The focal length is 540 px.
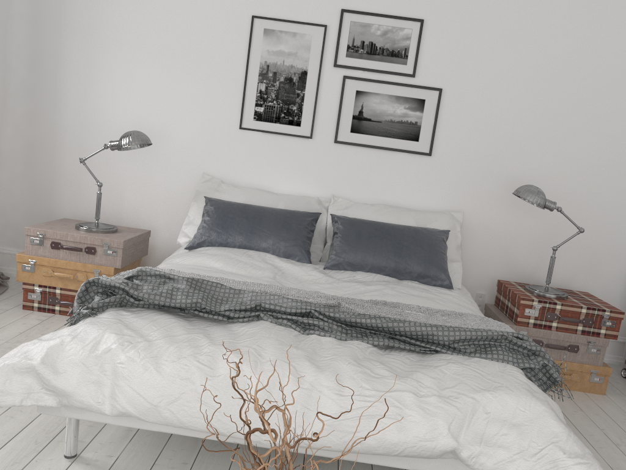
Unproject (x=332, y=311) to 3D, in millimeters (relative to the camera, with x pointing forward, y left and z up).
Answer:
(2445, -87, -346)

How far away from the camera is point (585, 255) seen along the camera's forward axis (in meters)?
4.04

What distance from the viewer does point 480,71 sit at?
3894mm

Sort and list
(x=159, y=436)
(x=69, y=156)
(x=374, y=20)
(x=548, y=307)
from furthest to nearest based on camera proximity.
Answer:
(x=69, y=156), (x=374, y=20), (x=548, y=307), (x=159, y=436)

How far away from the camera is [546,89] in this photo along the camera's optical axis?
3888 mm

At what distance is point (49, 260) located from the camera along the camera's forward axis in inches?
138

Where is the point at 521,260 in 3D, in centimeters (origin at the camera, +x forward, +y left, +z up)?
(407, -157, -19)

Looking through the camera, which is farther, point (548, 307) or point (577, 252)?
point (577, 252)

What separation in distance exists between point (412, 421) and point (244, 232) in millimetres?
1931

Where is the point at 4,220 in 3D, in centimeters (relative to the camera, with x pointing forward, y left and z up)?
(422, 240, 12)

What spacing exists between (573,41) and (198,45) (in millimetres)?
2684

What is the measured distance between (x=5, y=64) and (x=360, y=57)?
8.66 feet

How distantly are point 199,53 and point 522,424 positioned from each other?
3.28 m

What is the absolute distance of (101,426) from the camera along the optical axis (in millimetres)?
2311

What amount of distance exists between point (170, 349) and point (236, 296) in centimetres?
57

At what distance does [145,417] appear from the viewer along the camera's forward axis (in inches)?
72.6

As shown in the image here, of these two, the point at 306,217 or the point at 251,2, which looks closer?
the point at 306,217

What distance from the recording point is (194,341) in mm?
2027

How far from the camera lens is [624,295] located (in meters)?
4.07

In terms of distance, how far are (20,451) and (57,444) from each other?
0.13m

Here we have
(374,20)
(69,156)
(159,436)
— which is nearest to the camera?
(159,436)

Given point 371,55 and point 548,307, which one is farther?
point 371,55

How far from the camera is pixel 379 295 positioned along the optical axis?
113 inches
